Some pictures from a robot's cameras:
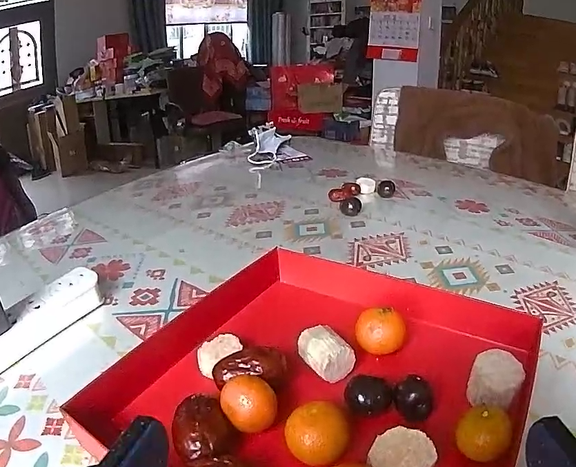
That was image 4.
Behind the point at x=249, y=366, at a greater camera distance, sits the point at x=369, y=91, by 2488 millimetres.
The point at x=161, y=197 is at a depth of 634 millimetres.
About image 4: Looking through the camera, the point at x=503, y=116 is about 853 millimetres away.
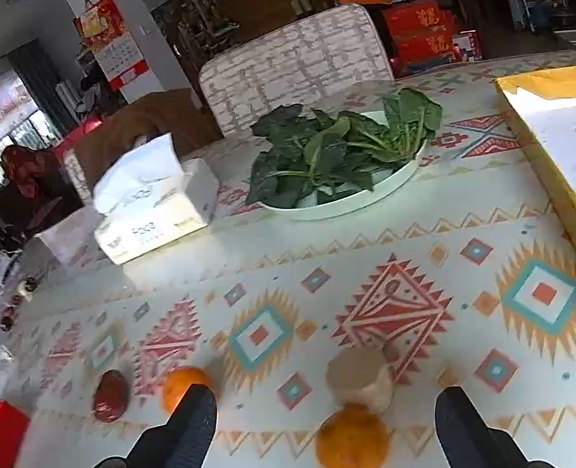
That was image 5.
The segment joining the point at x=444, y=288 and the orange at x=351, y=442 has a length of 112 millimetres.
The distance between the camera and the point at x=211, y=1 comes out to 3430 millimetres.
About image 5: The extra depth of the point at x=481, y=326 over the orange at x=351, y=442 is 38 millimetres.
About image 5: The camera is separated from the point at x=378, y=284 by 243 millimetres.
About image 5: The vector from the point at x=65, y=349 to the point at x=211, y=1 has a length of 4001 millimetres.
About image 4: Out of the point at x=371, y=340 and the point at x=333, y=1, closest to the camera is the point at x=371, y=340.
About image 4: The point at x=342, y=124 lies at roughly 2702 millimetres from the camera.
